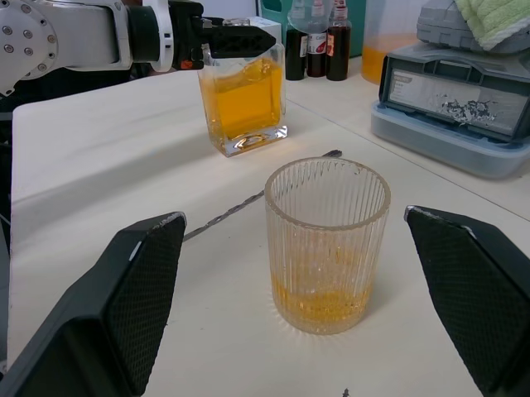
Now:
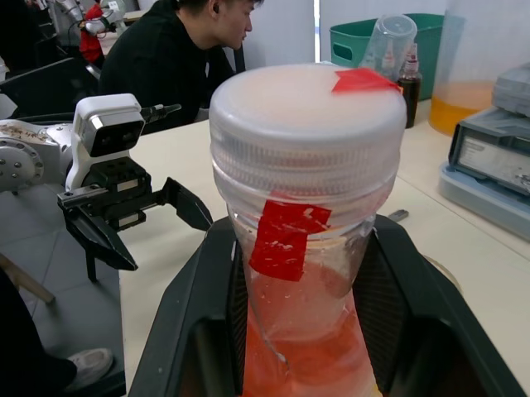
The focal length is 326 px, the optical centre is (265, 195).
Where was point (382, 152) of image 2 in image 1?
moved
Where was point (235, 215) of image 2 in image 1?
moved
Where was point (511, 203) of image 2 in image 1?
[439, 131]
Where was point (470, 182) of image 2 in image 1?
[400, 116]
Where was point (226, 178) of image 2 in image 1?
moved
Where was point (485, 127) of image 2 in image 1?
[411, 57]
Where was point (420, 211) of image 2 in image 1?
[354, 151]
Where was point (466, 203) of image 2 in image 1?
[398, 138]
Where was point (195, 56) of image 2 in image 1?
hidden
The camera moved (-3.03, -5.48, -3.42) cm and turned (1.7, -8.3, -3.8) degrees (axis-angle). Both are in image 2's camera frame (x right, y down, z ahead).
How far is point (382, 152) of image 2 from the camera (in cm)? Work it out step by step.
Match in image 1: it moved, so can't triangulate
Estimated depth ≈ 5.7 cm
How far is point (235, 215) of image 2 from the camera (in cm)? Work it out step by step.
Match in image 1: it moved, so can't triangulate
Estimated depth ≈ 6.6 cm
